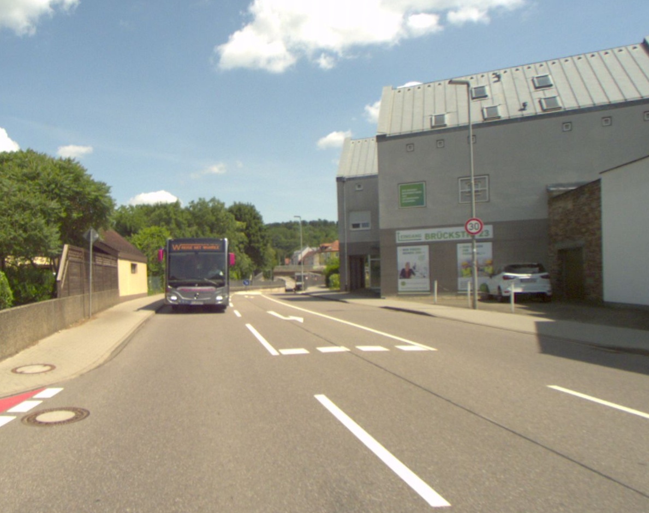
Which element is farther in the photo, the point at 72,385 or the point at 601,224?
the point at 601,224

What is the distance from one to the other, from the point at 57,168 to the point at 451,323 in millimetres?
12617

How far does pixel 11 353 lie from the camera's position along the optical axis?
8258 millimetres

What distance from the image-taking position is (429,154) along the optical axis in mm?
27713

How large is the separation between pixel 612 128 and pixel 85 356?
82.3 ft

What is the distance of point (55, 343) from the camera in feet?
33.6

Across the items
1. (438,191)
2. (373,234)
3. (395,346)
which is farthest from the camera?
(373,234)

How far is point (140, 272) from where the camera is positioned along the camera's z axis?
28209mm

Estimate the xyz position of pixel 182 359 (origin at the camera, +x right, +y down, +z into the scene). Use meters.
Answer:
(-2.90, 2.08, 9.59)

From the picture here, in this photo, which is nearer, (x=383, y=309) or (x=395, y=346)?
(x=395, y=346)

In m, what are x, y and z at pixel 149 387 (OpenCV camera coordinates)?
(-2.68, 2.01, 7.10)

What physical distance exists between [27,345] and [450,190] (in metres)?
22.4

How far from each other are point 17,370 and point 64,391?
73.5 inches

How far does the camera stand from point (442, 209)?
27.5 m

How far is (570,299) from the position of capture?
82.5 ft

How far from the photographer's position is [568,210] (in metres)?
24.6

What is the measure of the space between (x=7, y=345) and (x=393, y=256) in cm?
2185

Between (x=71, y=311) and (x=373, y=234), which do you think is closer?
(x=71, y=311)

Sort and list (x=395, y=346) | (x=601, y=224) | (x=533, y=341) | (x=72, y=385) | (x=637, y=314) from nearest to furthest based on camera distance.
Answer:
(x=72, y=385)
(x=395, y=346)
(x=533, y=341)
(x=637, y=314)
(x=601, y=224)

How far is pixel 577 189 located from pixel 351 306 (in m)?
11.2

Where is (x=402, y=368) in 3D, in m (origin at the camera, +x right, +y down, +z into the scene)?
(1.16, 1.88, 8.89)

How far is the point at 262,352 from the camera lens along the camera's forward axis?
33.7ft

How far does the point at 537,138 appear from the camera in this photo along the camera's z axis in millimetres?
26823
